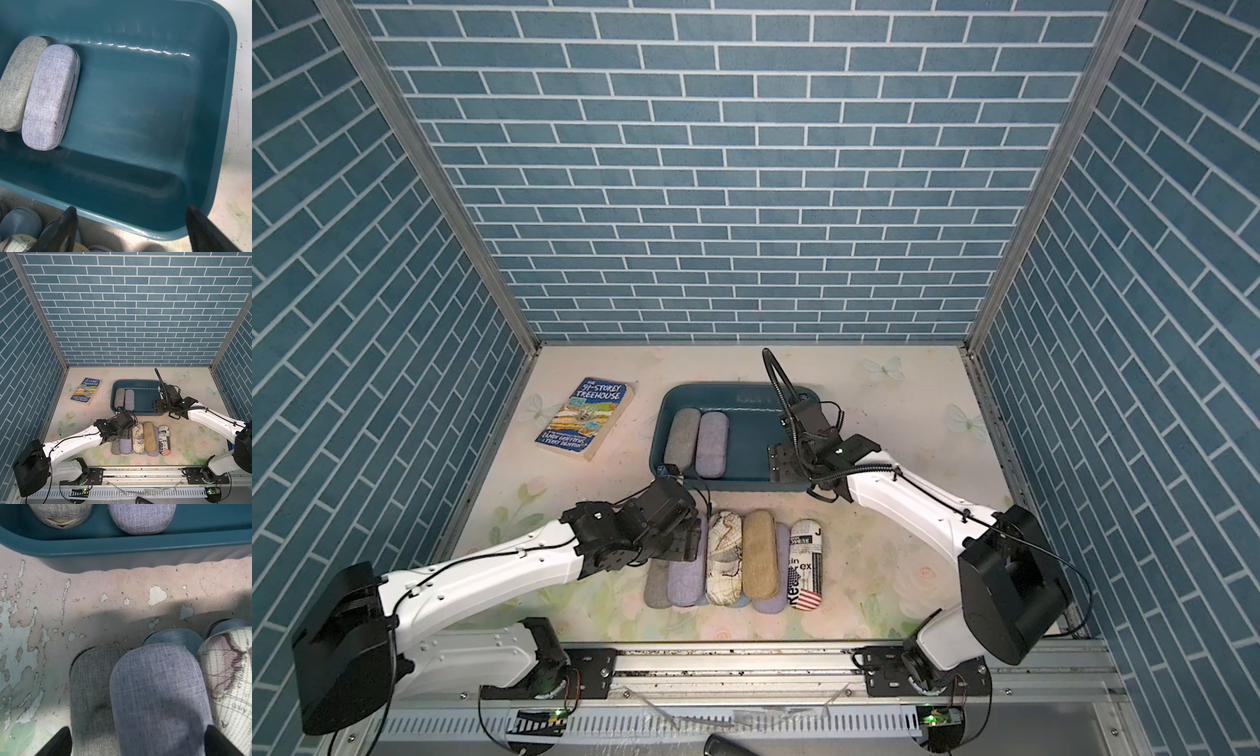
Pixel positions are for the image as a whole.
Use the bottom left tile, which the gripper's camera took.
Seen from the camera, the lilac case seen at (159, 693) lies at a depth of 9.4 cm.
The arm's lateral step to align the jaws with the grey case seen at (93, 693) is 3.6 cm left.
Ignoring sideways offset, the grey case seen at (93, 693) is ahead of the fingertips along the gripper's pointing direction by 3.6 cm.
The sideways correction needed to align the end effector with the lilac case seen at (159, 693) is 1.2 cm right.
